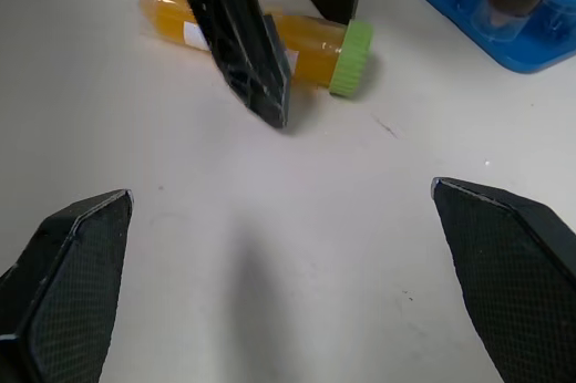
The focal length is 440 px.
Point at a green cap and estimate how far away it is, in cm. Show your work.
Location: (359, 33)
Edge pixels: (341, 95), (363, 22)
Size in pixels = sqrt((363 - 341)^2 + (95 - 22)^2) = 76 px
True size: about 3.5 cm
Depth = focal length * true size / size in pixels = 440 * 3.5 / 76 = 20.3 cm
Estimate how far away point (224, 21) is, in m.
0.157
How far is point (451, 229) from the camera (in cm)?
9.3
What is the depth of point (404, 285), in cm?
16.1
